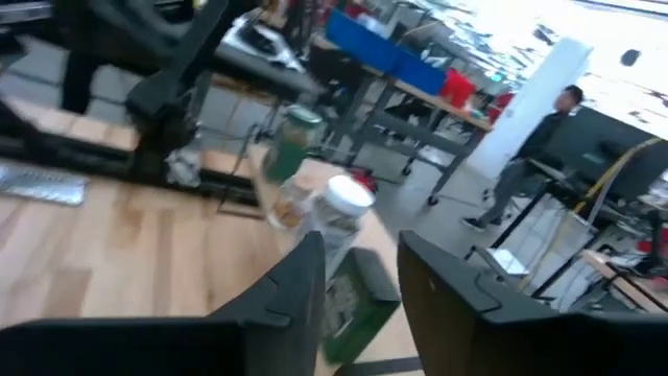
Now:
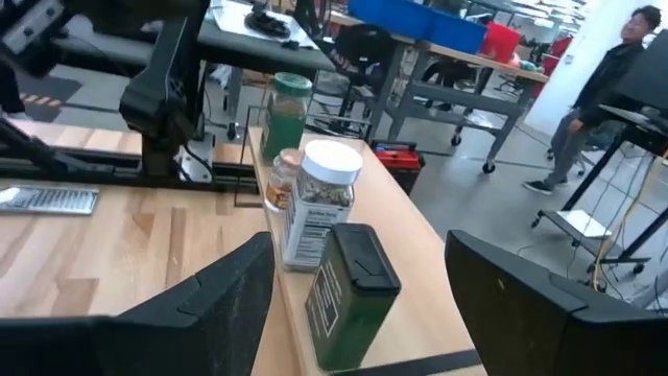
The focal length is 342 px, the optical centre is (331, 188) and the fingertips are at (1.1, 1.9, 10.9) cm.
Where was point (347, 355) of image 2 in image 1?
[348, 352]
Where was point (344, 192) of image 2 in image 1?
[354, 222]
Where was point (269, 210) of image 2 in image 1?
[270, 224]
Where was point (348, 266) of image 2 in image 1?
[364, 281]
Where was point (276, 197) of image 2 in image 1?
[282, 215]
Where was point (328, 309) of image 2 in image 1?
[338, 314]
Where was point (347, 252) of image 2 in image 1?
[364, 271]
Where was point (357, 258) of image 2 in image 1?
[372, 276]
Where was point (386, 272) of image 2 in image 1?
[393, 289]
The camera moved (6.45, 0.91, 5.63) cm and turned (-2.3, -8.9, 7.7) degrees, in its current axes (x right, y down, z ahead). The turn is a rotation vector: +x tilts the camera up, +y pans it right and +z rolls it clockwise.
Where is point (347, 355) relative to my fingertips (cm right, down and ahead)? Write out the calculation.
Same point in image 1: (348, 352)
Lens distortion: small
With the camera's turn undone = (348, 352) rotated by (2.3, 8.9, -7.7) degrees = (422, 332)
Disparity in x = 422 − 347 = 75 px
Pixels from centre = 422 − 331 = 91 px
Depth = (focal length × move right − pixels from centre × move ahead) / disparity = (342 × 6.45 − 91 × 5.63) / 75 = (2205.9 − 512.33) / 75 = 1693.57 / 75 = 22.6 cm
Right of the camera = (x − centre x) × depth / focal length = (347 − 331) × 22.6 / 342 = 1.1 cm
Down from the camera = (y − centre y) × depth / focal length = (355 − 188) × 22.6 / 342 = 11.0 cm
Offset = (right, down, depth) − fingertips = (1.1, 11.0, 22.6) − (1.1, 1.9, 10.9) = (0.0, 9.1, 11.7) cm
Would closing now pinch that exact spot? no
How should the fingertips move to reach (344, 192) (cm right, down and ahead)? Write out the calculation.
Same point in image 1: (354, 222)
Lens distortion: small
With the camera's turn undone = (354, 222) rotated by (2.3, 8.9, -7.7) degrees = (412, 202)
Disparity in x = 412 − 344 = 68 px
Pixels from centre = 412 − 331 = 81 px
Depth = (focal length × move right − pixels from centre × move ahead) / disparity = (342 × 6.45 − 81 × 5.63) / 68 = (2205.9 − 456.03) / 68 = 1749.87 / 68 = 25.7 cm
Right of the camera = (x − centre x) × depth / focal length = (344 − 331) × 25.7 / 342 = 1.0 cm
Down from the camera = (y − centre y) × depth / focal length = (192 − 188) × 25.7 / 342 = 0.3 cm
Offset = (right, down, depth) − fingertips = (1.0, 0.3, 25.7) − (1.1, 1.9, 10.9) = (-0.1, -1.6, 14.8) cm
Would closing now pinch that exact spot? no
